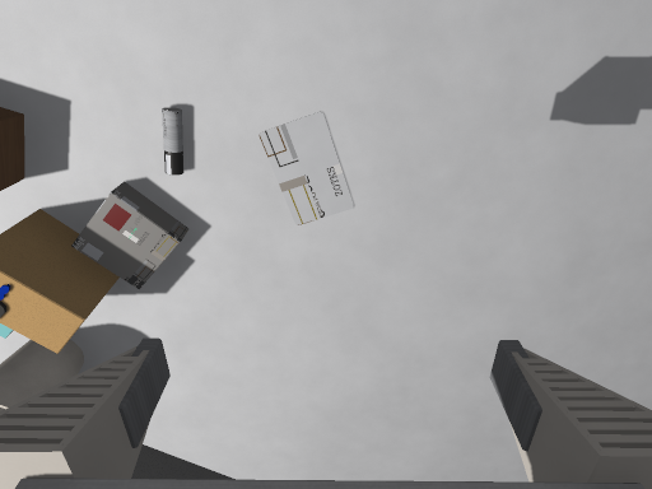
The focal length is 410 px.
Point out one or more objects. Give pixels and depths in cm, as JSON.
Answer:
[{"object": "card", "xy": [307, 168], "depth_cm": 33.9}, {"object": "cup", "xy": [36, 371], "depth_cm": 37.1}, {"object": "battery", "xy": [172, 140], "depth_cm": 31.4}, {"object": "box", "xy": [130, 236], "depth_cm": 33.8}]

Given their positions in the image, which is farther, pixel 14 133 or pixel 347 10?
pixel 14 133

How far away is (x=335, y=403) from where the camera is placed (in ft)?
1.54

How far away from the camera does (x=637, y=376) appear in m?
0.46

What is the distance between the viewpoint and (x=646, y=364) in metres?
0.45

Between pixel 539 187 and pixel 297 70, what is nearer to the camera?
pixel 297 70

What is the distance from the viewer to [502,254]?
380 millimetres

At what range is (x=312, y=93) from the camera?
0.31 metres

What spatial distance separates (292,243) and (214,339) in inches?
5.50

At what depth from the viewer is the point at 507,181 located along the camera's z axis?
0.35m

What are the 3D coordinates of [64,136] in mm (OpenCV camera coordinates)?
(-208, -85, 326)

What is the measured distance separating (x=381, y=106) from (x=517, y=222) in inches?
6.36

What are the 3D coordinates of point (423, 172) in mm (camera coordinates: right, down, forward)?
(81, -60, 342)

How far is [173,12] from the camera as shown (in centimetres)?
28.6

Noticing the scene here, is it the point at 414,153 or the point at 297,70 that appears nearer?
the point at 297,70

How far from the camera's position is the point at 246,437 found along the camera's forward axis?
1.627ft

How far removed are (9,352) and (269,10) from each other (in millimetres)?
426

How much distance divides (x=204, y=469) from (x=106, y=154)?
1.72 metres
